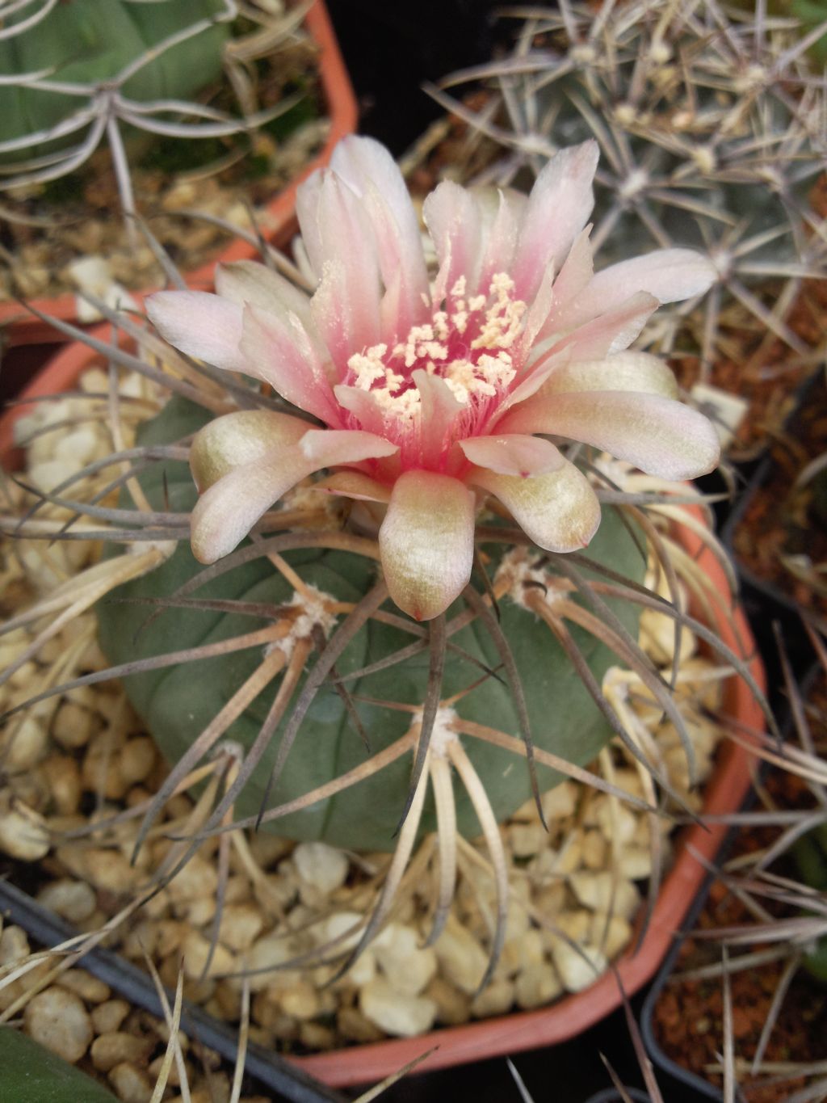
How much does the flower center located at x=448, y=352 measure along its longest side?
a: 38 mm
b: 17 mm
b
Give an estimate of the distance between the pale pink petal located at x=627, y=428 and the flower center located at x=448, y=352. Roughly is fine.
26 mm
